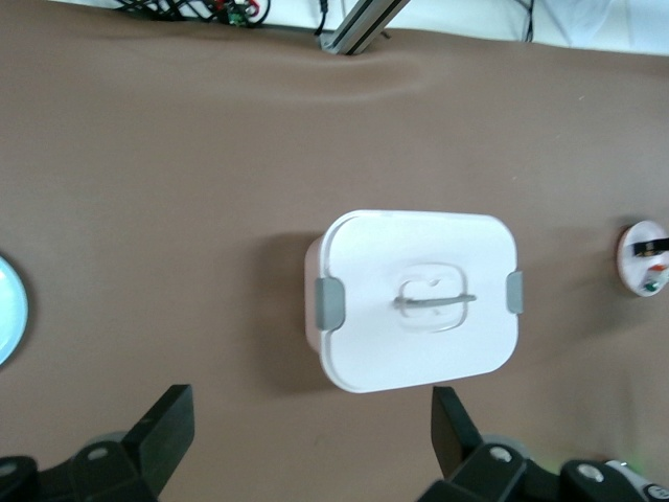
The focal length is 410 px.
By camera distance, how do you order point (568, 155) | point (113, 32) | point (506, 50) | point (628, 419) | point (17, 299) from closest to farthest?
point (17, 299) → point (113, 32) → point (506, 50) → point (568, 155) → point (628, 419)

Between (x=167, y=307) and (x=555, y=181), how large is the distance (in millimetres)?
816

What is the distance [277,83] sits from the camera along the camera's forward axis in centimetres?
64.4

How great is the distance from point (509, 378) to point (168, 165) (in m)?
0.74

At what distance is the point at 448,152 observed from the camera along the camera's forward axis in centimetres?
77.0

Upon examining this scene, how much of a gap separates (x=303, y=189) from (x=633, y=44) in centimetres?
95.7

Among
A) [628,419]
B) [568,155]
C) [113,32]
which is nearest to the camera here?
[113,32]

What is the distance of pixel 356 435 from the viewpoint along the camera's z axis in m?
0.69

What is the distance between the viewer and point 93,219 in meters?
0.54

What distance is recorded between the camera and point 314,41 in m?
0.67

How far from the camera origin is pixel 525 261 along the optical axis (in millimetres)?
841

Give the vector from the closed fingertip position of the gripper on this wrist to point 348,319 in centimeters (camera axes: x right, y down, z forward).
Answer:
(2.4, 1.9, 35.0)

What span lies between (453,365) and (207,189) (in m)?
0.44

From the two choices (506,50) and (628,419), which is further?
(628,419)

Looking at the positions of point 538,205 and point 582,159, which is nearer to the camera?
point 538,205

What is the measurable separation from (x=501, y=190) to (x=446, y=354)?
406mm

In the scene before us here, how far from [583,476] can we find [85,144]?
2.070ft

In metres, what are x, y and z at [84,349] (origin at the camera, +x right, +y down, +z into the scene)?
(-0.338, 0.126, 0.536)

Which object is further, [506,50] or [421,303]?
[506,50]

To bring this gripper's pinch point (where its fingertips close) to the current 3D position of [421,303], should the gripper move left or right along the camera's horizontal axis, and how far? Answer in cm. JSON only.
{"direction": "right", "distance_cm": 12.5}

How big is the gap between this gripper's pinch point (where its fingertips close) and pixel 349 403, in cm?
55.2

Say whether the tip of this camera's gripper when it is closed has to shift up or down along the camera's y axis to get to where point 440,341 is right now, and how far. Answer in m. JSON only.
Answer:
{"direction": "down", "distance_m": 0.059}

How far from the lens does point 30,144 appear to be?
0.52 m

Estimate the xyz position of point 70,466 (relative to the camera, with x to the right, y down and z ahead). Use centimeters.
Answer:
(-6.6, 5.2, 9.9)

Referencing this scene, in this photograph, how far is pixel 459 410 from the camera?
0.13 metres

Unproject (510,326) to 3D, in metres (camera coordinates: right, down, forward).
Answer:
(0.266, 0.110, 0.621)

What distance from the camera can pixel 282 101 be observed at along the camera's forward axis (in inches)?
25.47
